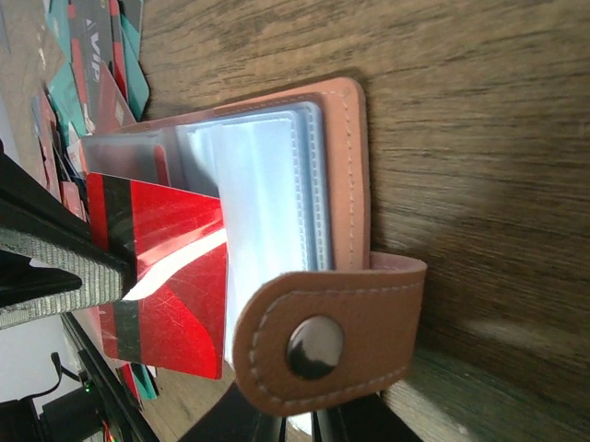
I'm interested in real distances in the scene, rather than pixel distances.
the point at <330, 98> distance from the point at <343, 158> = 0.6in
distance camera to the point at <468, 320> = 2.9in
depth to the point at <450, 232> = 2.8in
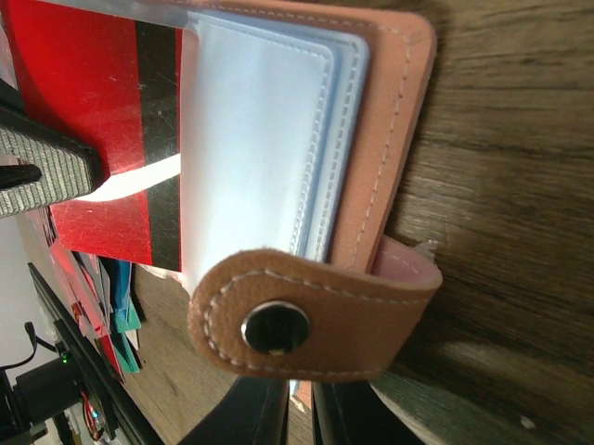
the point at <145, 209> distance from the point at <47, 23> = 2.3in
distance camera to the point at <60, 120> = 4.4in
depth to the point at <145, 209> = 4.8in
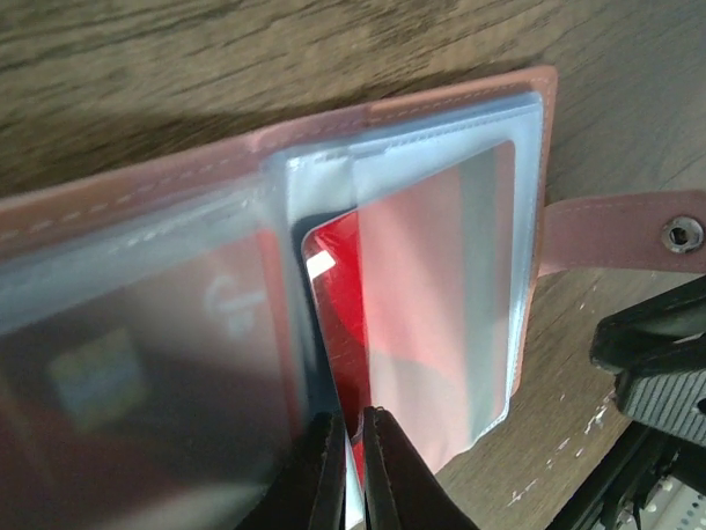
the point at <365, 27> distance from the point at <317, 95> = 0.6in
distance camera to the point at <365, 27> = 3.0in
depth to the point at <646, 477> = 13.8in
